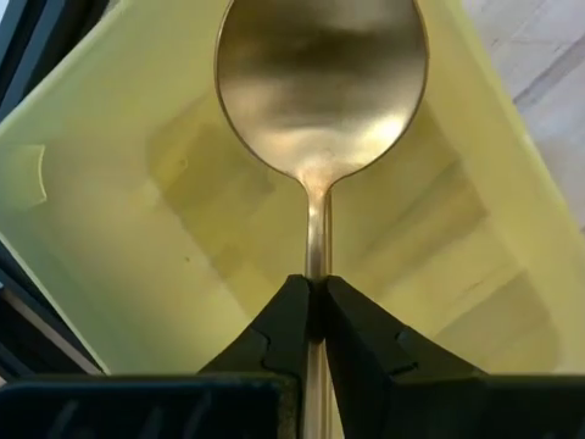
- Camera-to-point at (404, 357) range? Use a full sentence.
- The range from the camera to the point at (404, 357) is 0.06 metres.
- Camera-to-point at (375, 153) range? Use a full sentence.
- The range from the camera to the point at (375, 153) is 0.09 metres.
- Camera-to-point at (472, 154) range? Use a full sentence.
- The range from the camera to the point at (472, 154) is 0.14 metres.
